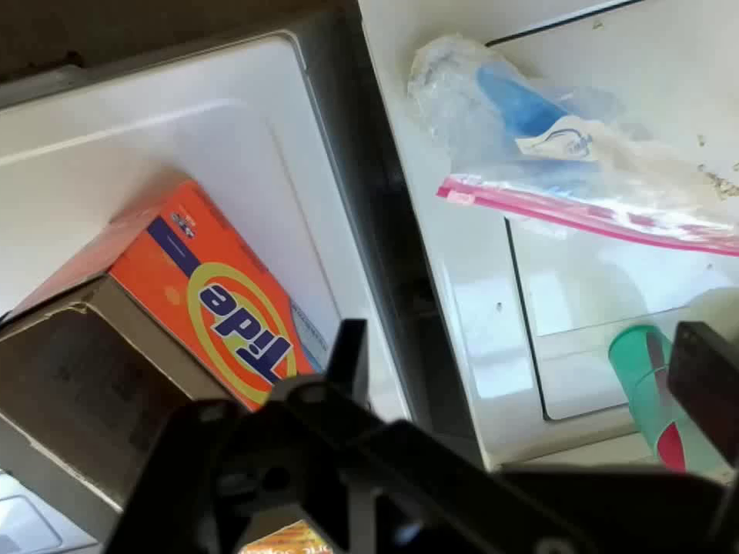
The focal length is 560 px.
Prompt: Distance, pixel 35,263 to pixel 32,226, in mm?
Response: My estimate is 39 millimetres.

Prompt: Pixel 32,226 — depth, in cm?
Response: Somewhere near 54.2 centimetres.

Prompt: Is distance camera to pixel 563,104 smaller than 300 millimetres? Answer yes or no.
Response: No

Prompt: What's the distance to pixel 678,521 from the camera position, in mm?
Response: Maybe 81 millimetres.

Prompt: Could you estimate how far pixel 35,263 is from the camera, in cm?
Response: About 56.1 centimetres from the camera.

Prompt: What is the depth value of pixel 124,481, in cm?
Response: Around 41.7 centimetres.

